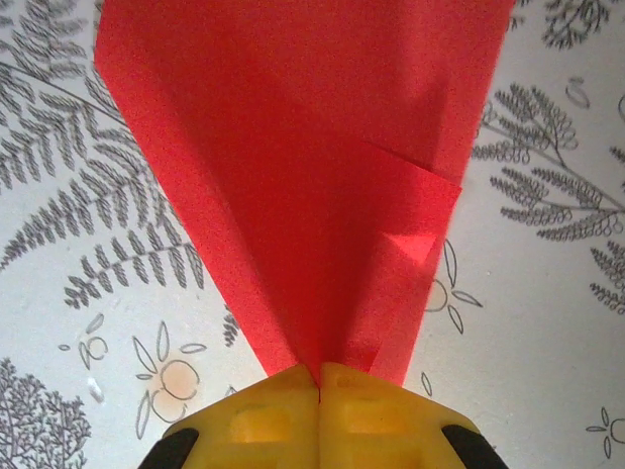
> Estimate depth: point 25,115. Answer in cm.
Maybe 10.4 centimeters.
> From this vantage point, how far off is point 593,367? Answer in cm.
That's 8.8 centimeters.
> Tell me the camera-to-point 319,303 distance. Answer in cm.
Roughly 9.5 centimeters.
